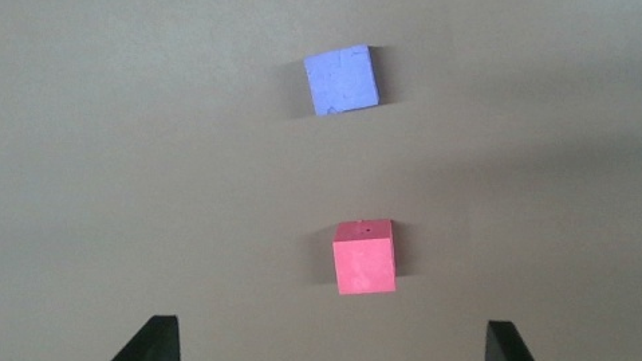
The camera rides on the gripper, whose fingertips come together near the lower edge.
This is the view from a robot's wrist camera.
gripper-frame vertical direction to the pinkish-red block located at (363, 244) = Down.
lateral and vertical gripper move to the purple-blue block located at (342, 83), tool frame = Left by 1 centimeter, up by 10 centimeters.
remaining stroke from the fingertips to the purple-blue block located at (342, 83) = 35 centimeters.
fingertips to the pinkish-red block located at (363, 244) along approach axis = 37 centimeters.
